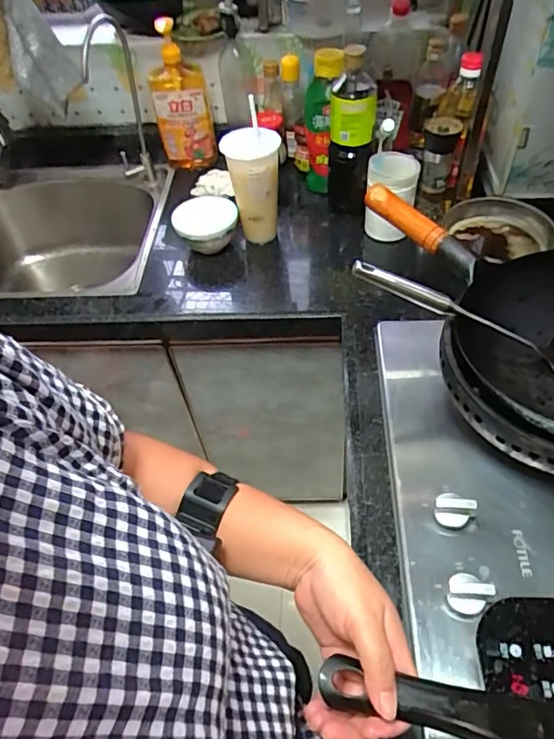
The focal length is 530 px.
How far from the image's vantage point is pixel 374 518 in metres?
0.61

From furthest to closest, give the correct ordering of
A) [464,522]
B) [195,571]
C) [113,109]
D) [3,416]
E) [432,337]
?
[113,109], [432,337], [464,522], [195,571], [3,416]

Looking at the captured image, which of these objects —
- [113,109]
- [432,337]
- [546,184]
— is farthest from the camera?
[113,109]

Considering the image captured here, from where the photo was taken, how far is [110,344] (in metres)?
0.92

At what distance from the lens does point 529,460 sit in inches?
21.60

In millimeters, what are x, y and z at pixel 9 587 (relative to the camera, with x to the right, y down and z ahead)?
(-101, 82, 203)

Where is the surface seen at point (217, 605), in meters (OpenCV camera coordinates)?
(-0.031, 0.124, 0.279)

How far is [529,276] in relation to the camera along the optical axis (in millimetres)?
687

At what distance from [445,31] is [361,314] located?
23.02 inches

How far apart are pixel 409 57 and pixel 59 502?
1045mm

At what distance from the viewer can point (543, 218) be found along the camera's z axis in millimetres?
837

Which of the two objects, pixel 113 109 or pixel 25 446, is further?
pixel 113 109

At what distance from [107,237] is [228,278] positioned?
47.0 cm

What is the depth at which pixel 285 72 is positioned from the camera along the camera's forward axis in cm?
100.8

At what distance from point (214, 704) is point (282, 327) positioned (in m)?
0.64

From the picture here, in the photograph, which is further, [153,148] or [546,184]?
[153,148]

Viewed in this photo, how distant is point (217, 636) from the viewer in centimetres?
26.8

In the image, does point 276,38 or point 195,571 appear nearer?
point 195,571

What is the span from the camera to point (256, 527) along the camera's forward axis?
1.339ft

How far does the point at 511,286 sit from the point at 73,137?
99.7 cm

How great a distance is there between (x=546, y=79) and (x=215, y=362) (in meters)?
0.68

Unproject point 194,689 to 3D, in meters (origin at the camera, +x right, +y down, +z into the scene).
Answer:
(-0.037, 0.145, 0.240)

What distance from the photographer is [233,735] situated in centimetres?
29.9
